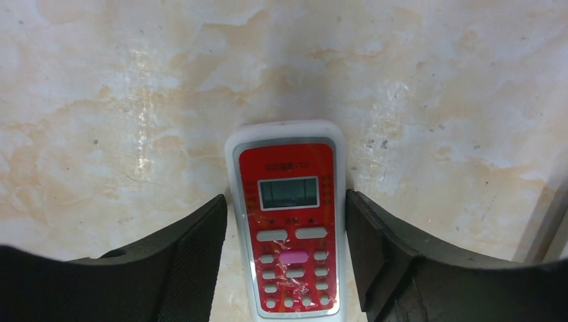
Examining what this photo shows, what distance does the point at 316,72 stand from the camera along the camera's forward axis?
0.131m

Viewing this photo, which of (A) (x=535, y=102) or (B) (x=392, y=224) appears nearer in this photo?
(B) (x=392, y=224)

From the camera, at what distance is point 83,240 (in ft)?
0.530

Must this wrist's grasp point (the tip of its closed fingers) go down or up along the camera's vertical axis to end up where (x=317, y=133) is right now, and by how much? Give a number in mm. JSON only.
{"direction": "up", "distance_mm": 31}

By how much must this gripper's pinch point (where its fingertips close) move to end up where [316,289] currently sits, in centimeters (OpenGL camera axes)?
(1.4, -4.8, -0.1)

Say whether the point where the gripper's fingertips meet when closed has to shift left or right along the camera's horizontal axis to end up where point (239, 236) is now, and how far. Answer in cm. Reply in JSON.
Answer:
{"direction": "left", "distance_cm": 2.5}

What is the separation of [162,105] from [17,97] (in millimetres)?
68

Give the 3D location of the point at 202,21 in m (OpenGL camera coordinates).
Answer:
(-0.037, 0.060, -0.124)

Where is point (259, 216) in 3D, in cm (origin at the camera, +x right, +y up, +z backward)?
(-1.4, -2.6, -13.6)

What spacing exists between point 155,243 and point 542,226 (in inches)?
7.67

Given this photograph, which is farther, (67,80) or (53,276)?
(67,80)

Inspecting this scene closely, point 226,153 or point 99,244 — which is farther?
point 99,244

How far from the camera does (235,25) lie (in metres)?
0.124

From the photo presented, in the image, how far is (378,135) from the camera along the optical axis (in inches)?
5.55

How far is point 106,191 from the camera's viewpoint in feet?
0.496

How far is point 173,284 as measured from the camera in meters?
0.074

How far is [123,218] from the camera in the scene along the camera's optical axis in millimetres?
157

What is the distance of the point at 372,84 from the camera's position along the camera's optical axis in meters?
0.133

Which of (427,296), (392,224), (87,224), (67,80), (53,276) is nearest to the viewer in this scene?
(53,276)

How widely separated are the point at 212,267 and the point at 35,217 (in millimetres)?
115

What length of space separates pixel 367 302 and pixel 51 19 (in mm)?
176

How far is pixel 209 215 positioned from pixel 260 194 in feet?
0.092

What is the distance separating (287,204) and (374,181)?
48mm

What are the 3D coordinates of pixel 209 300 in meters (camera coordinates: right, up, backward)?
(-0.032, -0.056, -0.115)

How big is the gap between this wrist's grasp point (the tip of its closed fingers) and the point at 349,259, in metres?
0.053

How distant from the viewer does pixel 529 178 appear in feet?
0.488

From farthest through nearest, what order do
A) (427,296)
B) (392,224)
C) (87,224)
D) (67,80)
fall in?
(87,224) > (67,80) > (392,224) > (427,296)
